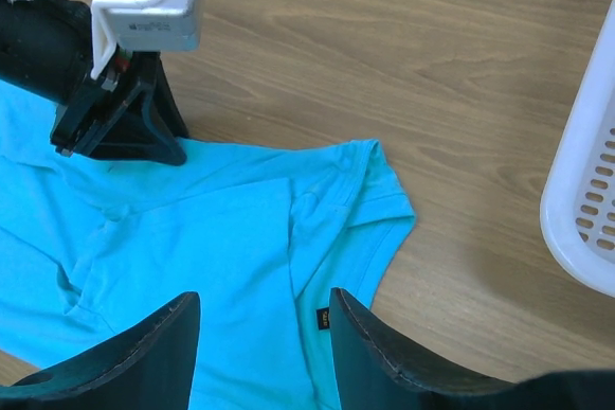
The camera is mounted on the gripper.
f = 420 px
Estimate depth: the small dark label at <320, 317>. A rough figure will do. 31 cm
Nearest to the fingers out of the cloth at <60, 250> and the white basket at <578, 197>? the white basket
